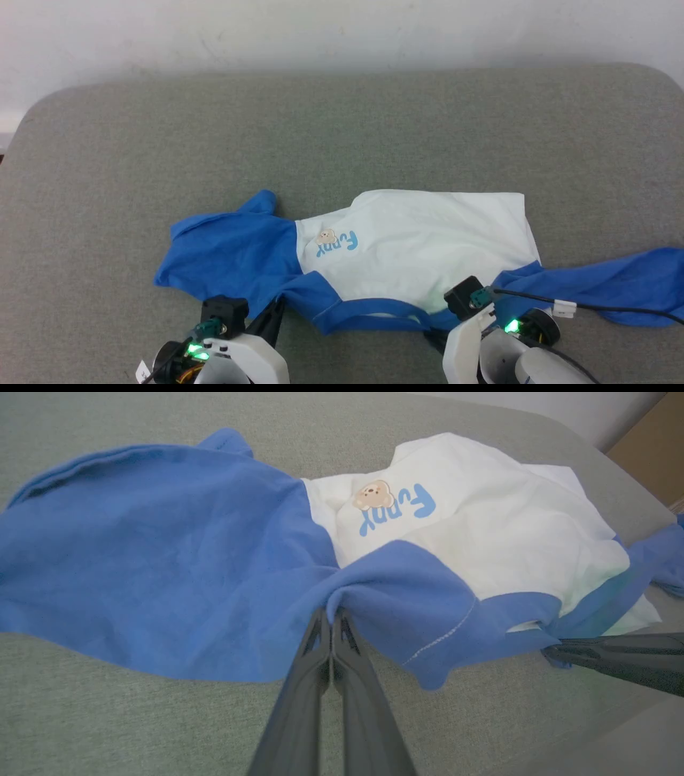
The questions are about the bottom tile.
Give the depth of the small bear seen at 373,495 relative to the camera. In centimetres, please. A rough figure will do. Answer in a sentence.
The small bear seen at 373,495 is at a depth of 18 cm.
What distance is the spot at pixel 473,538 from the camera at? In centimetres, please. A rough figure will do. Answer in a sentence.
The camera is separated from the spot at pixel 473,538 by 18 cm.
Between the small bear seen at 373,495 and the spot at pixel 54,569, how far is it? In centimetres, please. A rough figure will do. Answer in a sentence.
The distance of the spot at pixel 54,569 from the small bear seen at 373,495 is about 19 cm.
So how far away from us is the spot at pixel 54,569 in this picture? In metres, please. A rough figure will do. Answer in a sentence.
The spot at pixel 54,569 appears at a camera distance of 0.13 m.
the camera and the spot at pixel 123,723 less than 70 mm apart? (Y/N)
N
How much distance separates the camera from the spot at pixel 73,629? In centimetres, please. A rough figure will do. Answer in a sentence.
The z-distance from the camera to the spot at pixel 73,629 is 13 cm.
